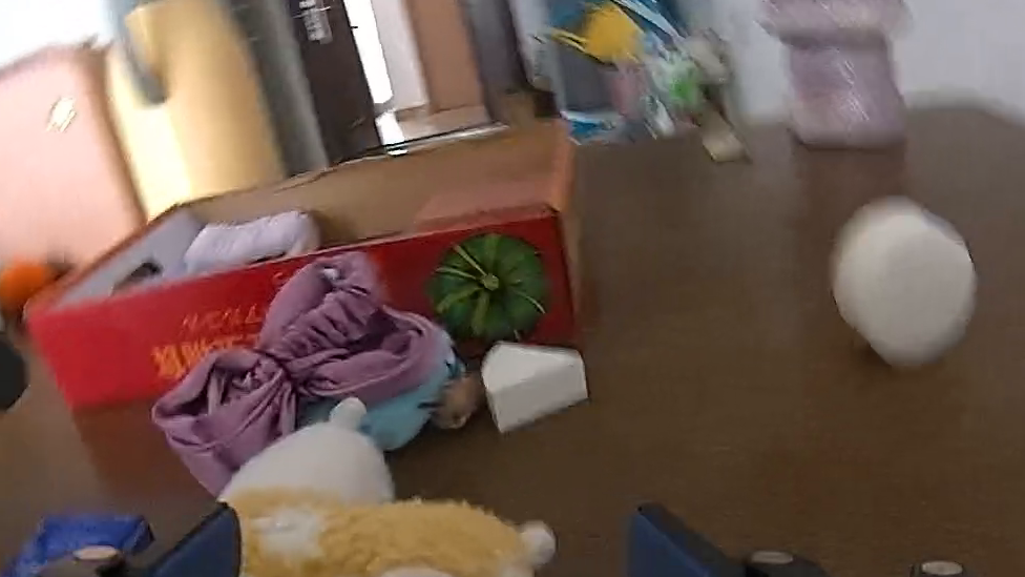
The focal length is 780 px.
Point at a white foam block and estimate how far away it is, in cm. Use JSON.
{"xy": [529, 382], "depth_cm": 32.5}
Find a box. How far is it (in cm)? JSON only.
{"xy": [116, 344], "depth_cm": 42.9}
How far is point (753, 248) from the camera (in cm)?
43.9
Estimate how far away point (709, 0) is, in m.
2.097
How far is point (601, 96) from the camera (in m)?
3.021
